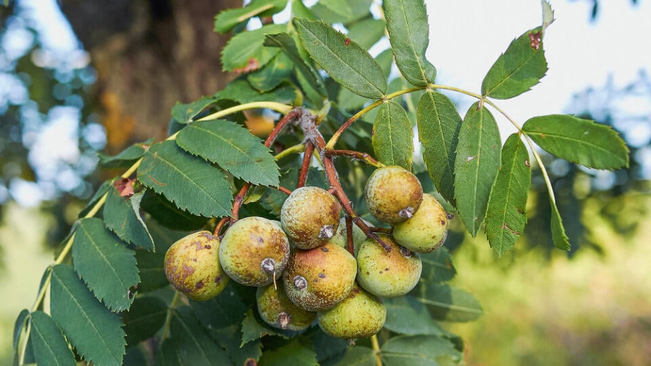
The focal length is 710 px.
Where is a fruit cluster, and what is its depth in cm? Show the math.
Pixel: (319, 255)
Edges: (171, 282), (445, 233)
Size in the image = sqrt((445 - 171)^2 + (282 - 233)^2) = 278 px
Actual size ≈ 10.0 cm
Depth = focal length * actual size / size in the image = 710 * 10.0 / 278 = 25.5 cm
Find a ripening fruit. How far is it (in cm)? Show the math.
Pixel: (319, 276)
Edges: (285, 292), (354, 260)
Size in the image = sqrt((354 - 285)^2 + (292 - 260)^2) = 76 px
Actual size ≈ 2.7 cm
Depth = focal length * actual size / size in the image = 710 * 2.7 / 76 = 25.2 cm
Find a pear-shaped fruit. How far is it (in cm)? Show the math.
Pixel: (254, 251)
Edges: (226, 272), (282, 230)
Size in the image = sqrt((282 - 226)^2 + (272 - 230)^2) = 70 px
Actual size ≈ 2.5 cm
Depth = focal length * actual size / size in the image = 710 * 2.5 / 70 = 25.4 cm
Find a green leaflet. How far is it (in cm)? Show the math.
Pixel: (476, 165)
Edges: (470, 233), (477, 102)
Size in the image = sqrt((477 - 470)^2 + (233 - 102)^2) = 131 px
Actual size ≈ 4.9 cm
Depth = focal length * actual size / size in the image = 710 * 4.9 / 131 = 26.6 cm
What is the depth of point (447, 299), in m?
0.356
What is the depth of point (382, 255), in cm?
25.7
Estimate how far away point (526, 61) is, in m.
0.269
